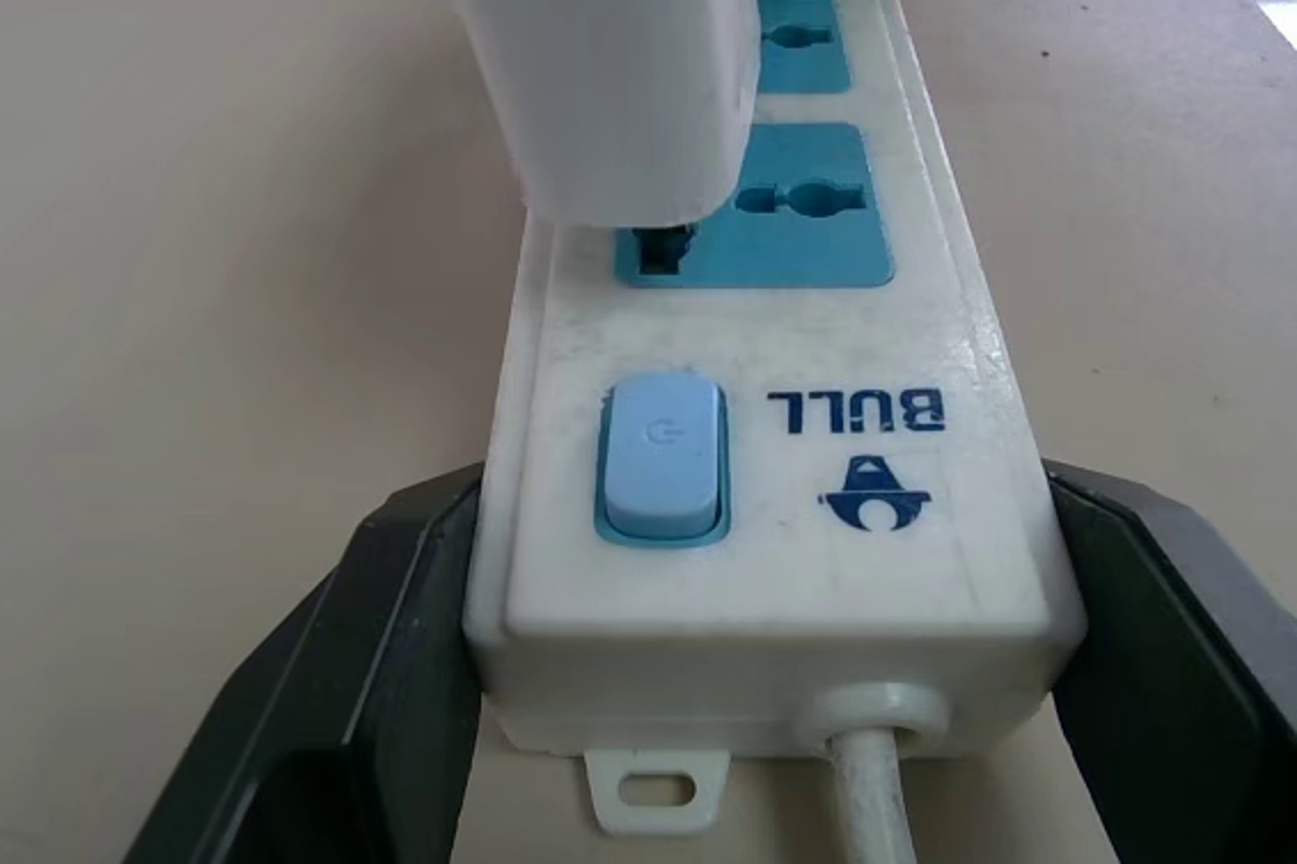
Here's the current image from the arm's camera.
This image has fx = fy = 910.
What's the distance from my viewpoint to the blue switch, in cm?
9 centimetres
Depth comparison between the charger and the socket: which is farther?
the socket
Calculate the distance from the socket to the blue switch. Measure in cm.
4 centimetres
